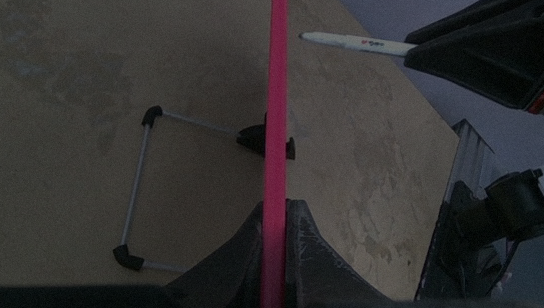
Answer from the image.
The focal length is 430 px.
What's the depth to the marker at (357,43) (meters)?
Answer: 0.273 metres
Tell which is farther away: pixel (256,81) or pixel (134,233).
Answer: pixel (256,81)
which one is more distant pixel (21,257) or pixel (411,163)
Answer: pixel (411,163)
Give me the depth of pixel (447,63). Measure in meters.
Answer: 0.269 metres
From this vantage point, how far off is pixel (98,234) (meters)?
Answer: 0.348 metres
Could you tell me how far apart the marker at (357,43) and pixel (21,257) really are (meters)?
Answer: 0.271 metres
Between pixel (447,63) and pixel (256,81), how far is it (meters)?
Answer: 0.309 metres
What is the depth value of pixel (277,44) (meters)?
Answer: 0.149 metres
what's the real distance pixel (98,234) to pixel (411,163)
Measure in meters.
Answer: 0.487 metres
